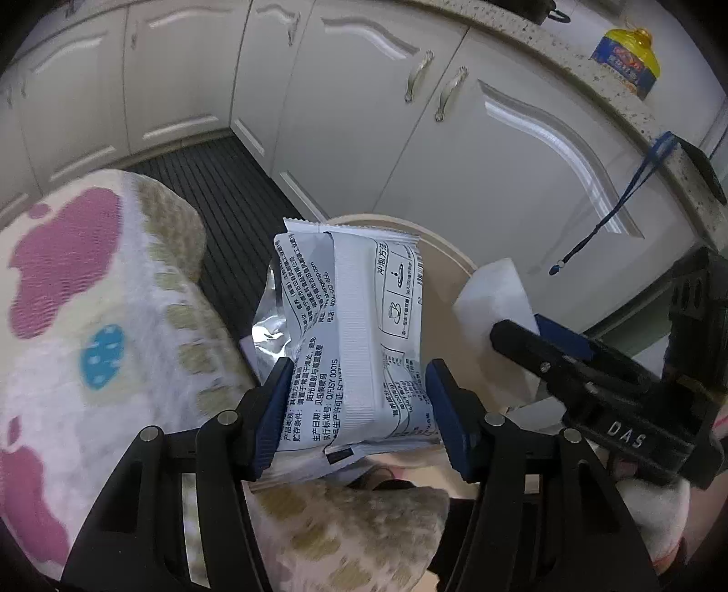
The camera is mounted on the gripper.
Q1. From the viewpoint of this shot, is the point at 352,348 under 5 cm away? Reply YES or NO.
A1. NO.

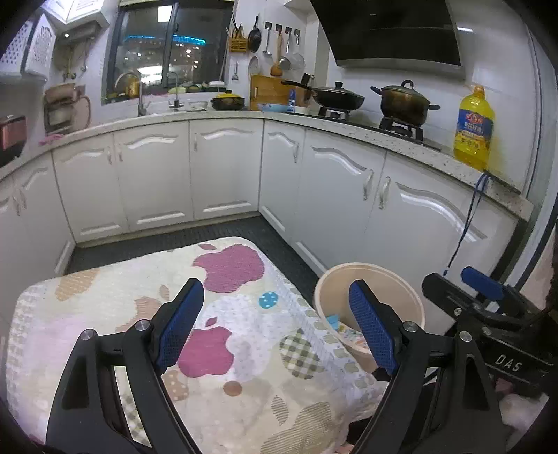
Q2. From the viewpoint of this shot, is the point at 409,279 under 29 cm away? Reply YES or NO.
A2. NO.

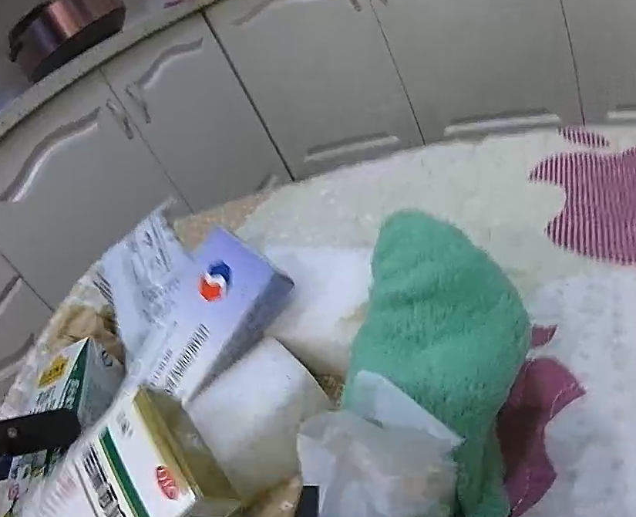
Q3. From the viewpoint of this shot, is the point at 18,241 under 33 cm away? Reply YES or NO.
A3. NO.

